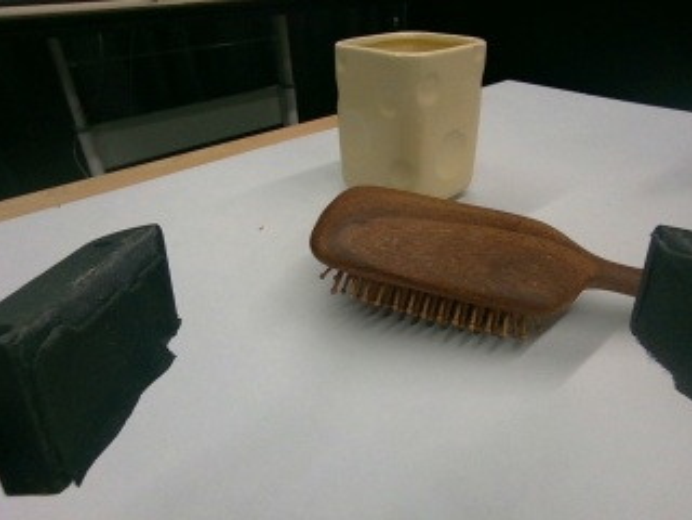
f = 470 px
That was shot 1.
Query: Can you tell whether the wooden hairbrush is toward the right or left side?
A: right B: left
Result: A
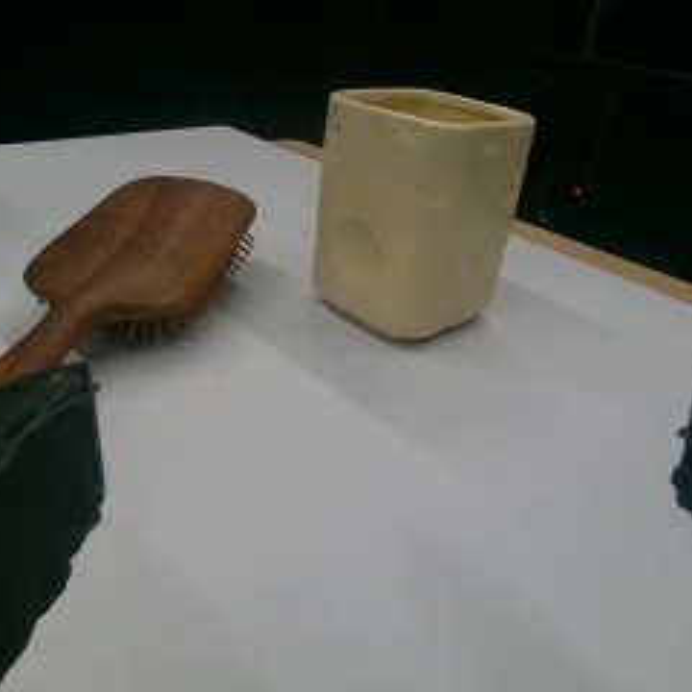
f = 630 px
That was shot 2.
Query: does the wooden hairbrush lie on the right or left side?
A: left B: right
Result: A
